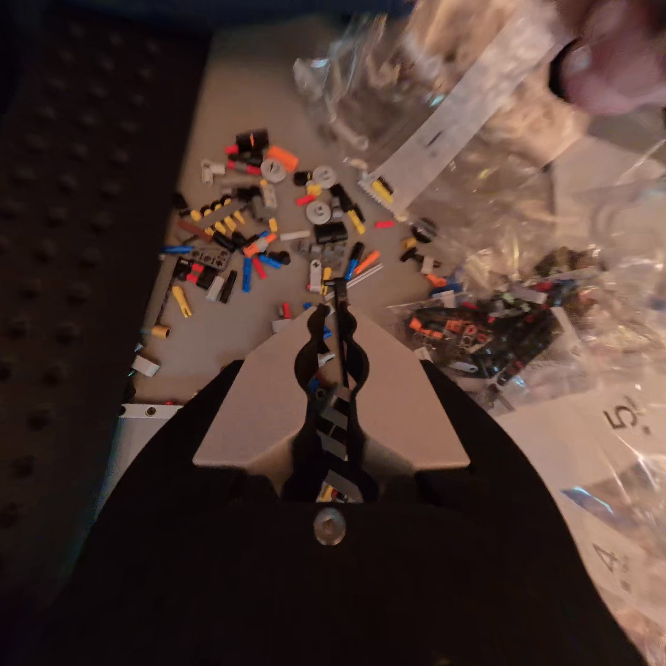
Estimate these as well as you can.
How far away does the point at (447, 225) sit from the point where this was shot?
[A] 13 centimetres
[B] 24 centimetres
B
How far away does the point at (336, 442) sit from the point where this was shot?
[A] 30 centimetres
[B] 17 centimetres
B
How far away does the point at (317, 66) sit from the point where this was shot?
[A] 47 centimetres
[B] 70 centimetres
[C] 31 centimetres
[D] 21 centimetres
D
